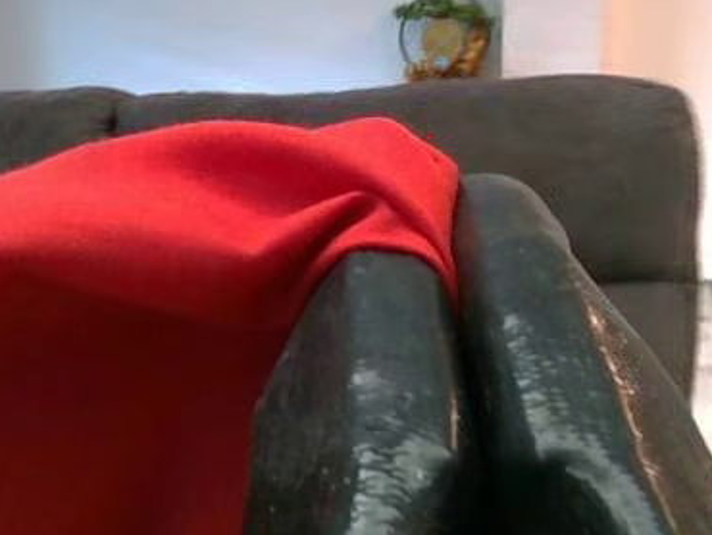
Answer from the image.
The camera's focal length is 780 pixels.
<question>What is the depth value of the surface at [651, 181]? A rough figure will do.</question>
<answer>32in</answer>
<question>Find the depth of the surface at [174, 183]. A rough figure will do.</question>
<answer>3in</answer>
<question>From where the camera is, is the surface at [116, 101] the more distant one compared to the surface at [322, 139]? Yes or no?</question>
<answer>Yes</answer>
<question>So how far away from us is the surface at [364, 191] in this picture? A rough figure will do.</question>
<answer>3in</answer>
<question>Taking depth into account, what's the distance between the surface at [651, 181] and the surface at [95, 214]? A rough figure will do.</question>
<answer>32in</answer>
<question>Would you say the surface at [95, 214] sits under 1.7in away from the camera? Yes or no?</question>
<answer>No</answer>
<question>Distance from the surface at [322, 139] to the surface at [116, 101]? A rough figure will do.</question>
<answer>39in</answer>
